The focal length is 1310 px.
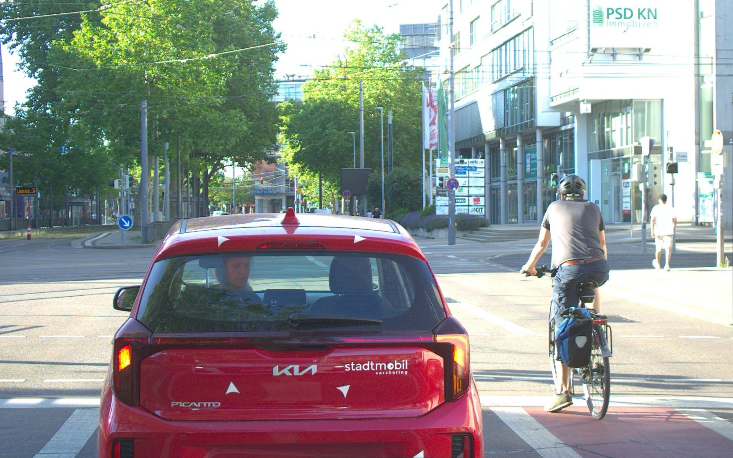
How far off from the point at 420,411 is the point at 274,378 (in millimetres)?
591

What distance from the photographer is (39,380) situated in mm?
11544

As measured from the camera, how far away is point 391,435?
509 cm

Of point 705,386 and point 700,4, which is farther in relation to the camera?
point 700,4

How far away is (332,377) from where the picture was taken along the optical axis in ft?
16.9

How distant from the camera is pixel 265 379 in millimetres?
5101

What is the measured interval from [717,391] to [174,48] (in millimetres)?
53565

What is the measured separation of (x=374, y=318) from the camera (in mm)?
5180

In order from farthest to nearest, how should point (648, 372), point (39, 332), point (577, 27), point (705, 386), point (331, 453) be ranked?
point (577, 27) → point (39, 332) → point (648, 372) → point (705, 386) → point (331, 453)

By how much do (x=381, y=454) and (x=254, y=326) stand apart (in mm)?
700

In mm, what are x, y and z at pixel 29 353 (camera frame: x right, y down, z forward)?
(-3485, 1331, 13611)

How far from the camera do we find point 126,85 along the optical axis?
6483cm

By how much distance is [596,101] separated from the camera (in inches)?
2616

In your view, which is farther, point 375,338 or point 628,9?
point 628,9

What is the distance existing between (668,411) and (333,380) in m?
5.63

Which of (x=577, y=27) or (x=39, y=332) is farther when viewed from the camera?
(x=577, y=27)

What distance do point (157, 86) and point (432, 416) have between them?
61343mm

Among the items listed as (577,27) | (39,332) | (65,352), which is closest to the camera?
(65,352)

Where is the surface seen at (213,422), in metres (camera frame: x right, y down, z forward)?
(-0.58, 0.76, 5.07)

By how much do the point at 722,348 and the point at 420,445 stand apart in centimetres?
1045

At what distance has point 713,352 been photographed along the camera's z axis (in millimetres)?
14404

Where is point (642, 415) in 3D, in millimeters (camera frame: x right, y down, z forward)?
(2096, 1433, 9856)

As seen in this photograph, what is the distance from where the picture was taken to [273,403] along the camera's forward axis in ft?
16.8
